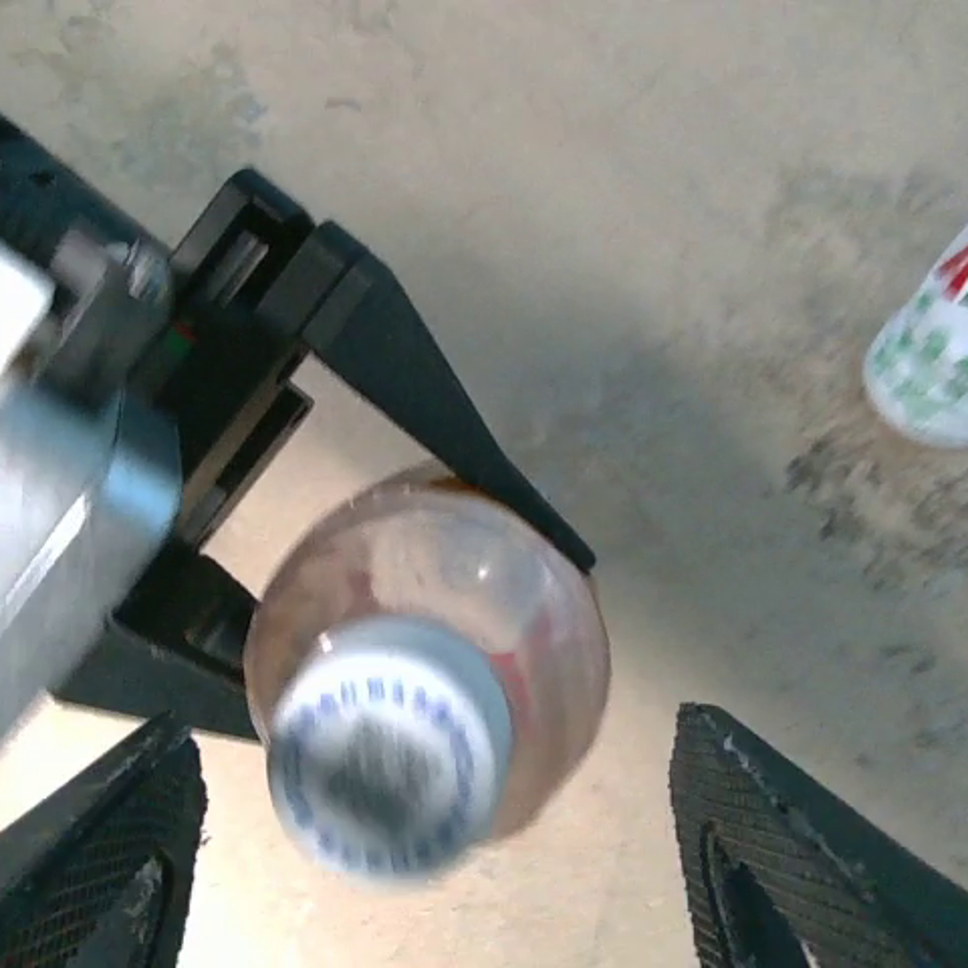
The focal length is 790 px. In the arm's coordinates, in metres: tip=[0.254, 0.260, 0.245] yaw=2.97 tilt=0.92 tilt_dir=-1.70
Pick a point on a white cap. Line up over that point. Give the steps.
White cap: pixel (392, 724)
Going straight down, the gripper lands at: (438, 748)
Gap right in the image ≈ -0.004 m
Gap up in the image ≈ 0.002 m
Image right, in the arm's axes = (cos(yaw), sin(yaw)) = (cos(2.97), sin(2.97)) = (-0.985, 0.171)
Image up, in the arm's axes = (-sin(yaw), cos(yaw)) = (-0.171, -0.985)
Move = gap right * image right + gap up * image up = -0.004 * (-0.985, 0.171) + 0.002 * (-0.171, -0.985) = (0.004, -0.003) m
New position = tip + move = (0.254, 0.260) + (0.004, -0.003) = (0.258, 0.257) m
Length of the move = sqrt(0.004^2 + (-0.003)^2) = 0.005 m
Lined up before moving (within 0.02 m)? 0.005 < 0.02, so yes
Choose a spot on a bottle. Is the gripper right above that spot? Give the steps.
Bottle: pixel (428, 646)
Going straight down, the gripper lands at: (438, 748)
Gap right in the image ≈ -0.001 m
Gap up in the image ≈ 0.012 m
Image right, in the arm's axes = (cos(yaw), sin(yaw)) = (cos(2.97), sin(2.97)) = (-0.985, 0.171)
Image up, in the arm's axes = (-sin(yaw), cos(yaw)) = (-0.171, -0.985)
Move = gap right * image right + gap up * image up = -0.001 * (-0.985, 0.171) + 0.012 * (-0.171, -0.985) = (-0.001, -0.012) m
New position = tip + move = (0.254, 0.260) + (-0.001, -0.012) = (0.253, 0.248) m
Length of the move = sqrt((-0.001)^2 + (-0.012)^2) = 0.012 m
Lined up (within 0.02 m)? 0.012 < 0.02, so yes
